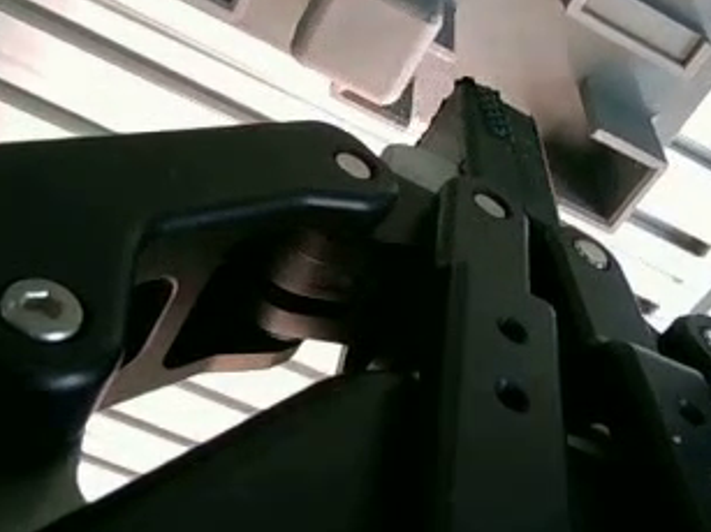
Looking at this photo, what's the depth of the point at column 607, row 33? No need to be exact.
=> 34 centimeters
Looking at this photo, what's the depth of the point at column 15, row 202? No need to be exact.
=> 9 centimeters
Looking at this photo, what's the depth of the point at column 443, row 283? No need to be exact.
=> 10 centimeters
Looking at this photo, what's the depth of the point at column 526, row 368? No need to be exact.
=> 9 centimeters
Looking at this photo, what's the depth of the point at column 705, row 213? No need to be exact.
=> 40 centimeters
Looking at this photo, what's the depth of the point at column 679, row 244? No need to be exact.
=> 41 centimeters
